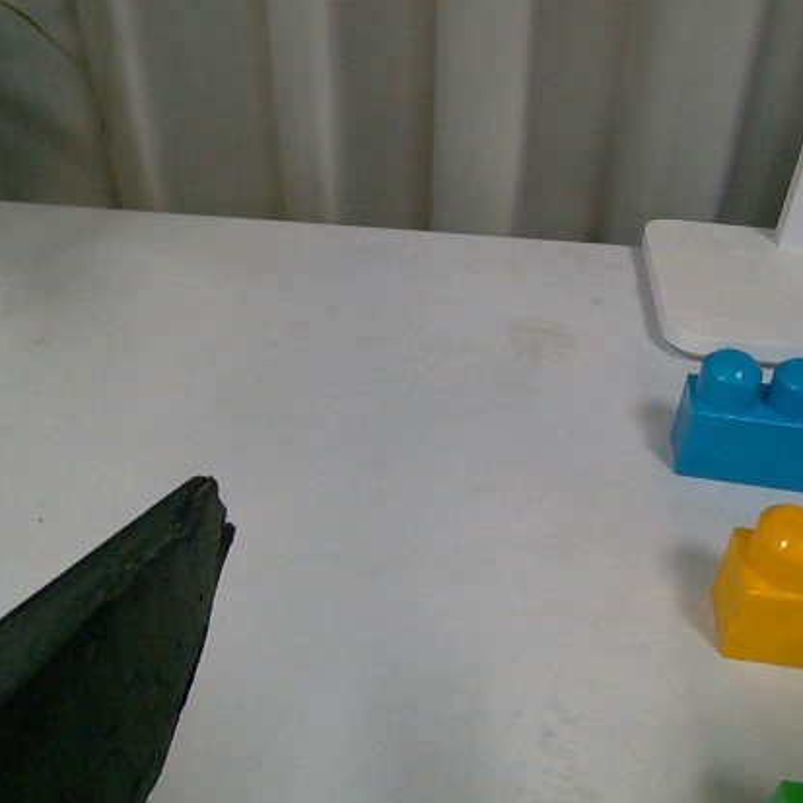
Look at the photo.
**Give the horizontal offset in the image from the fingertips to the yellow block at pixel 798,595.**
right: 10.3 cm

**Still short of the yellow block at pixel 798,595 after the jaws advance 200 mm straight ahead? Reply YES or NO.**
NO

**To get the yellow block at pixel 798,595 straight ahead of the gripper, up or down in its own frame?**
down

